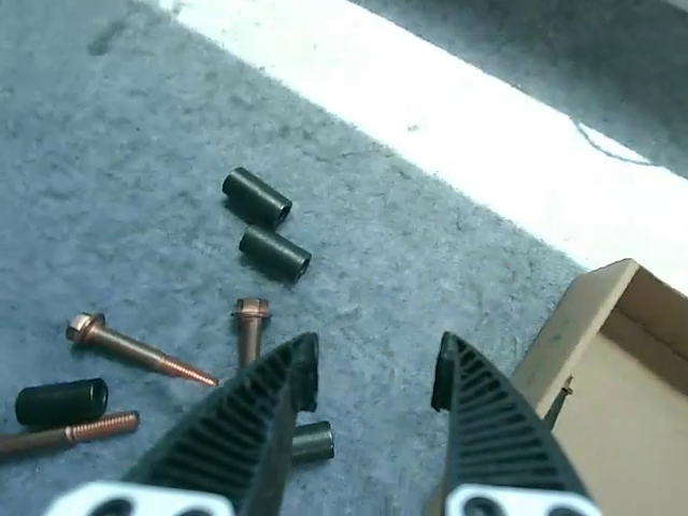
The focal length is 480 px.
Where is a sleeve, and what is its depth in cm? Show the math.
Position in the image: (311, 441)
Endpoints: (313, 423), (313, 460)
Size in the image = 460 - 423 = 37 px
Actual size ≈ 1.7 cm
Distance from the camera = focal length * actual size / size in the image = 480 * 1.7 / 37 = 22.1 cm
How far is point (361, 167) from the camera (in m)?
0.279
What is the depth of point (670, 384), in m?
0.260
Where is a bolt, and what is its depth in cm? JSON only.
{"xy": [251, 327], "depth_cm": 24.1}
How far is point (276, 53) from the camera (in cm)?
29.4
